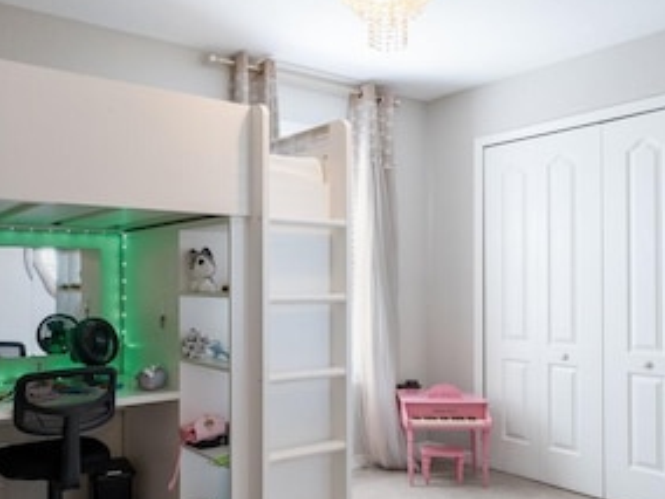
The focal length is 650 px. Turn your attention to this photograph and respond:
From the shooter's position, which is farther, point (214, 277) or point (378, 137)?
point (378, 137)

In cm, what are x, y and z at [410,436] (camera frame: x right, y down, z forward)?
(47, 117, 402)

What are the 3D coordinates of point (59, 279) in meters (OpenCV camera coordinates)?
(-1.36, 0.15, 3.09)

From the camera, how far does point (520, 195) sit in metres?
4.23

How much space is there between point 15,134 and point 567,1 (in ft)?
8.30

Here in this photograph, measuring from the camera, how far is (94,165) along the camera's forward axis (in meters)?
2.11

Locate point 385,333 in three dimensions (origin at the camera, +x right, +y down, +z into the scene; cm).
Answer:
(32, 56, 426)

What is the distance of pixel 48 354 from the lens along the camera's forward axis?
303 cm

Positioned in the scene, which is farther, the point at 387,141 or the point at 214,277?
the point at 387,141

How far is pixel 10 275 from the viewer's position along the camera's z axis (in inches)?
116

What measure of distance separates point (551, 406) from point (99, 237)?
2.83 meters

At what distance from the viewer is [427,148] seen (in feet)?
15.8

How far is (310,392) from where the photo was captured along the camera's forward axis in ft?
8.77

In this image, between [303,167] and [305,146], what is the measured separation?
0.87ft

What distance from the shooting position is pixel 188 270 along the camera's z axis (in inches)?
111

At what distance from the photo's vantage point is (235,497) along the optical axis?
241 centimetres

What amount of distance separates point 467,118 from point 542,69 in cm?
59

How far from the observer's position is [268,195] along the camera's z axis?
2456 mm

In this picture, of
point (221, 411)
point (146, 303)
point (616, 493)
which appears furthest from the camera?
point (616, 493)

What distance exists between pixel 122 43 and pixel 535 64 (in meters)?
2.41

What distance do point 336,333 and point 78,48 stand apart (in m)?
1.91

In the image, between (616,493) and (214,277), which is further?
(616,493)

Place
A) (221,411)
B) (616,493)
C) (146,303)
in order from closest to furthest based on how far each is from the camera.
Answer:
(221,411)
(146,303)
(616,493)
